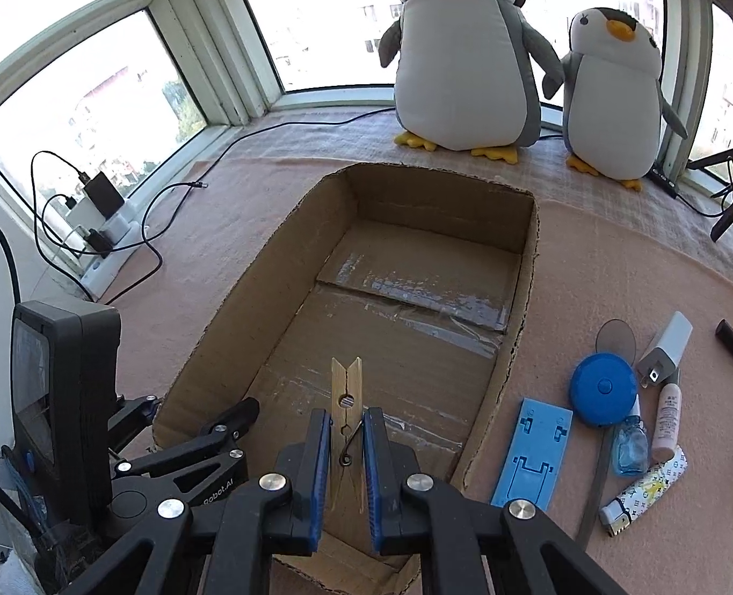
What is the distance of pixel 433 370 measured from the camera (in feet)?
0.69

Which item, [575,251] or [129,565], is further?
[575,251]

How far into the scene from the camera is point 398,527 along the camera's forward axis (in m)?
0.06

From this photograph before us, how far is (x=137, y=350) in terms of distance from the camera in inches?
10.95

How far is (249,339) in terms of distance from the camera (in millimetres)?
223

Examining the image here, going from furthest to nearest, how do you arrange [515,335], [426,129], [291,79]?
1. [291,79]
2. [426,129]
3. [515,335]

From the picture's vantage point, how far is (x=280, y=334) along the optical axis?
248mm

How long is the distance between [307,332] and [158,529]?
19.9 centimetres

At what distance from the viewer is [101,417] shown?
0.08m

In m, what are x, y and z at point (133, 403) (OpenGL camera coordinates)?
(-0.151, -0.065, -0.168)

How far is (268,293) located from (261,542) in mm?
193

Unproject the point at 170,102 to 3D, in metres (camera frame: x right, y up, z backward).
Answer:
(-0.346, 0.372, -0.451)

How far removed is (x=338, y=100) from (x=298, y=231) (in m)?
0.38

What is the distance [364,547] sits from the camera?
0.496 feet

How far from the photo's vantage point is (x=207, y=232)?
1.184 feet

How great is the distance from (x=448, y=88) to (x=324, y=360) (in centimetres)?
30.8

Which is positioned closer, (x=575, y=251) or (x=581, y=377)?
(x=581, y=377)

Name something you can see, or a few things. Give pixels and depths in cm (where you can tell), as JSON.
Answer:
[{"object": "lighter", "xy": [645, 491]}, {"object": "open cardboard box", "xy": [522, 309], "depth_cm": 16.6}, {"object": "blue phone stand", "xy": [532, 454], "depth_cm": 16.4}, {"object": "wooden clothespin", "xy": [347, 389], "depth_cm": 12.4}, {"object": "blue round case", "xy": [604, 387], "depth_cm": 16.6}, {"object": "white charger", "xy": [667, 346]}]
